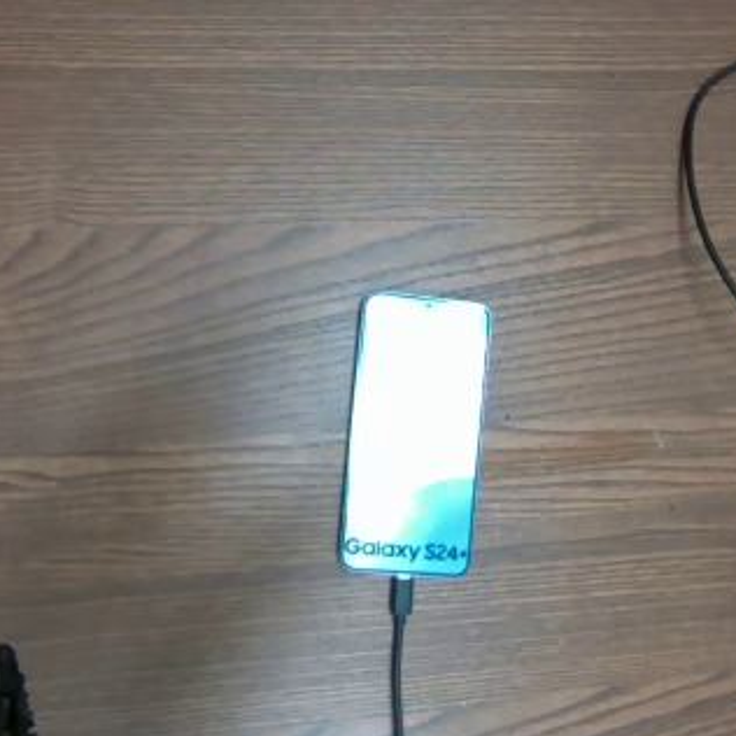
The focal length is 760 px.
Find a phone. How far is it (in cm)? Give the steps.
Position in the image: (425, 334)
Edges: (403, 573), (426, 299)
Apparent span = √((426 - 403)² + (573 - 299)²) = 275 px
Actual span ≈ 15.7 cm
Distance from the camera = focal length · actual span / apparent span = 760 · 15.7 / 275 = 43.4 cm
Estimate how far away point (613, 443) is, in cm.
46.2
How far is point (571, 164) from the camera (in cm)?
46.4
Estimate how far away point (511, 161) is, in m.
0.46
